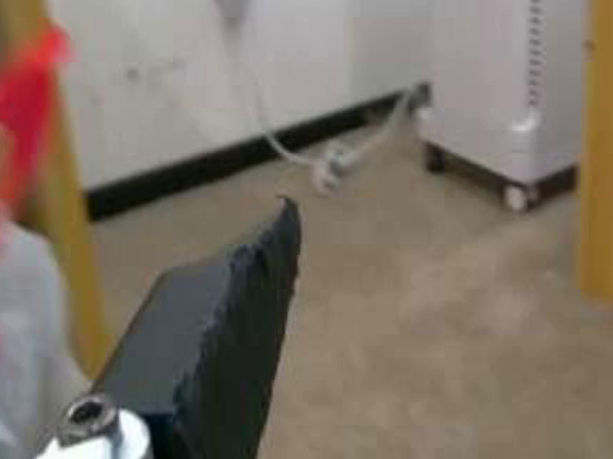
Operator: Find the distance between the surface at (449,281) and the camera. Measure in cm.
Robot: I'd estimate 108.2 cm.
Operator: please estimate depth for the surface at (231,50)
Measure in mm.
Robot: I'd say 1532 mm.
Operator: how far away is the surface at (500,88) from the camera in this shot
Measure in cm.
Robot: It's roughly 123.3 cm from the lens.
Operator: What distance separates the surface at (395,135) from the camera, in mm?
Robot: It's roughly 1659 mm from the lens.
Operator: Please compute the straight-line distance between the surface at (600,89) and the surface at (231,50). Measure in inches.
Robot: They're about 33.4 in apart.
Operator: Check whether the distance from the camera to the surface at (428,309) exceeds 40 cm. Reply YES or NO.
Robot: YES
